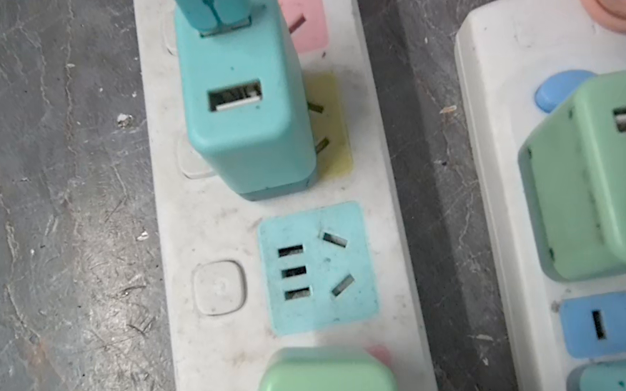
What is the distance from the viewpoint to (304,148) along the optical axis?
0.128 metres

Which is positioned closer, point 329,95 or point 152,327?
point 329,95

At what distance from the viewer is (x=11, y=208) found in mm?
198

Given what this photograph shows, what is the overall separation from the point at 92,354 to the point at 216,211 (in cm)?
7.7

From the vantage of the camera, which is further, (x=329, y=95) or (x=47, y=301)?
(x=47, y=301)

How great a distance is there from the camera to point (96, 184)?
0.197m

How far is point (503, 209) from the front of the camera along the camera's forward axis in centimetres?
15.2

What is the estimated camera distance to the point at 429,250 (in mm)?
175

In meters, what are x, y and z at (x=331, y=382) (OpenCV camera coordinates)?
(0.003, 0.031, 0.085)

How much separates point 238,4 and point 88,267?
126 millimetres

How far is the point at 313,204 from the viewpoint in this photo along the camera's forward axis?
15.4 centimetres

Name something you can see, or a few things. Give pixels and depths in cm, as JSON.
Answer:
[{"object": "long white power strip", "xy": [174, 219], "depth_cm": 15.9}, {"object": "teal plug", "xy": [239, 116], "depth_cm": 11.2}, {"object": "shorter strip", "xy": [507, 50], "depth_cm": 15.9}]

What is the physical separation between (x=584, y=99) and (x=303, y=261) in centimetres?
8.7

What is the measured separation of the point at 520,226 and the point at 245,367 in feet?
0.307

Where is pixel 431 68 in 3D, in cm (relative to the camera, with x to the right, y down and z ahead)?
(4.7, -4.7, 19.1)

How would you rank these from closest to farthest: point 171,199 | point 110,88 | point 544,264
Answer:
1. point 544,264
2. point 171,199
3. point 110,88

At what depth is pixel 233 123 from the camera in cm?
11.2

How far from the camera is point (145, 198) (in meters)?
0.193
